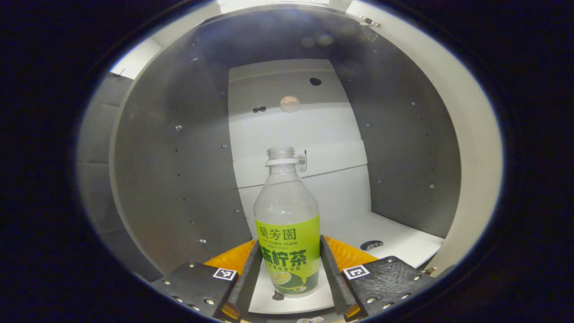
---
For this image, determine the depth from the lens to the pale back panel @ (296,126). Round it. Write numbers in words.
Thirty-eight centimetres
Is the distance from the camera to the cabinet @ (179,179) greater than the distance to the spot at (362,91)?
No
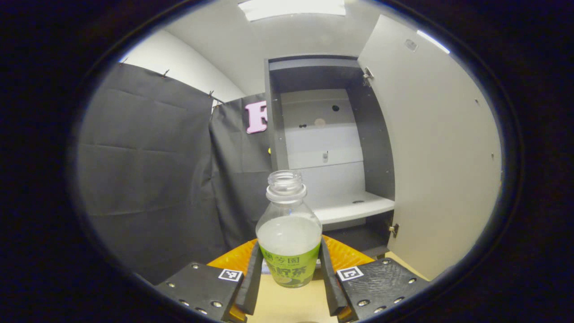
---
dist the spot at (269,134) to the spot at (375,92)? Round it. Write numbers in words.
Forty-two centimetres
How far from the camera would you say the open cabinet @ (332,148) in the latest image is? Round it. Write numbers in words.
Sixty-seven centimetres
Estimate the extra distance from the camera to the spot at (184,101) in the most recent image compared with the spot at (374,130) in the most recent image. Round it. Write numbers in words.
Thirty-eight centimetres
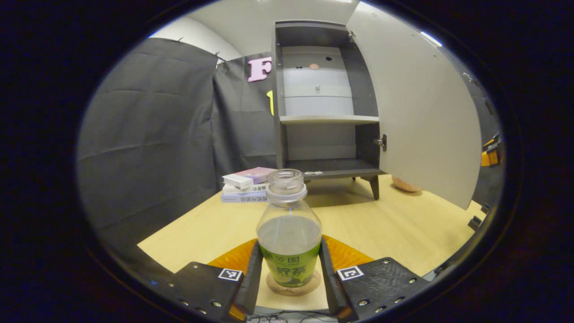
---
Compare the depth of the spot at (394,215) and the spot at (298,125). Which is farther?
The spot at (298,125)
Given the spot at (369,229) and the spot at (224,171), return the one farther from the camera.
The spot at (224,171)
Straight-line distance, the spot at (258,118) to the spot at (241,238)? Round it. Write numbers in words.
Ninety-two centimetres
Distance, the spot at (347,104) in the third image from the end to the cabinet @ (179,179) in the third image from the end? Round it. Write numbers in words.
Forty-seven centimetres
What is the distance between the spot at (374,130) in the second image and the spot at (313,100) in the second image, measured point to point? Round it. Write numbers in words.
Thirty-eight centimetres
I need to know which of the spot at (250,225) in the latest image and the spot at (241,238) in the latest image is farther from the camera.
The spot at (250,225) in the latest image
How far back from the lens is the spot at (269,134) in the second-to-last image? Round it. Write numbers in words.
Thirty-eight centimetres
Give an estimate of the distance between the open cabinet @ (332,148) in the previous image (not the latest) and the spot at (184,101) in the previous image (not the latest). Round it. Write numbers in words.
One hundred twenty centimetres
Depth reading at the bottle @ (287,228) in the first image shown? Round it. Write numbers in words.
Eleven centimetres
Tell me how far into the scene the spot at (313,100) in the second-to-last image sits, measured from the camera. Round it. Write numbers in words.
Sixty-nine centimetres
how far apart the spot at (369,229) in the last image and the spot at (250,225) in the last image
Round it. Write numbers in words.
Thirty-six centimetres
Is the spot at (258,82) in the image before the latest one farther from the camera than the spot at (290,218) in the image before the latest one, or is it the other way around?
The spot at (258,82) in the image before the latest one
